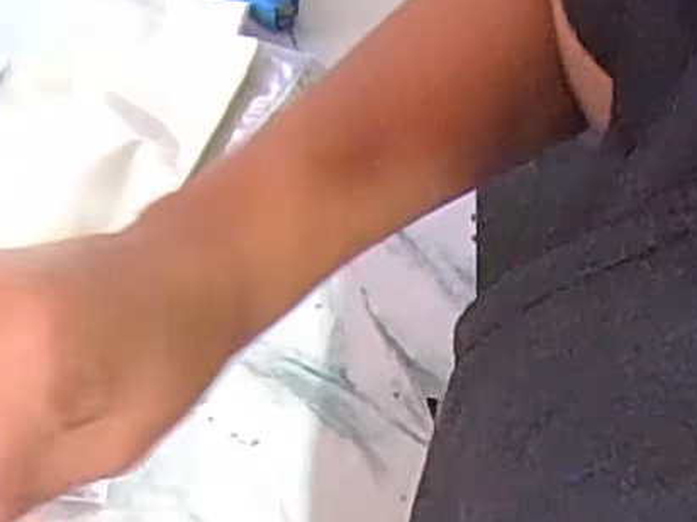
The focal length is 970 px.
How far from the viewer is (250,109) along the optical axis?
67.3 cm

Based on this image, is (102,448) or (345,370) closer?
(102,448)

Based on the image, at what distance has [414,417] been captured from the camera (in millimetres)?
593

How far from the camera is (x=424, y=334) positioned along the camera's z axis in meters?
0.616

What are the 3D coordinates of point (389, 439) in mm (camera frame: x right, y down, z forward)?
(24, 108, 587)

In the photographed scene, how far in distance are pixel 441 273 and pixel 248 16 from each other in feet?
0.814

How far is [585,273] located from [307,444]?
37.4cm

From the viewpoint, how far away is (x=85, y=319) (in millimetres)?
245

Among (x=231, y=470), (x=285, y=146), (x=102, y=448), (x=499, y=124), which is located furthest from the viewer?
(x=231, y=470)

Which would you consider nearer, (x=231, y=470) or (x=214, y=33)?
(x=231, y=470)

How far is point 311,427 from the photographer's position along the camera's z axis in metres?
0.590

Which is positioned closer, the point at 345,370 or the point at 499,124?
the point at 499,124

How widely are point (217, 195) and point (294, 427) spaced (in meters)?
0.312

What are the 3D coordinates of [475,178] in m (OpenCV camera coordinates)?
(0.047, -0.030, 0.363)

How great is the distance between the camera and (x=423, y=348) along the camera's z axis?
614 mm

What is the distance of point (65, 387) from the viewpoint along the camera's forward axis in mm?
233

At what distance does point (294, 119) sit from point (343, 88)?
0.025 m

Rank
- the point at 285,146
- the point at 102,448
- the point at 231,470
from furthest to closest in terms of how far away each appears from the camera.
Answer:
the point at 231,470 → the point at 285,146 → the point at 102,448

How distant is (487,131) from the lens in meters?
0.356

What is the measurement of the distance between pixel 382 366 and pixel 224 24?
0.283m

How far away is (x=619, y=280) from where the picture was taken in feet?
0.745

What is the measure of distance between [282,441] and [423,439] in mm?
85

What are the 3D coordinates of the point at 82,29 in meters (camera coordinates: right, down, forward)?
(-0.193, -0.167, 0.692)
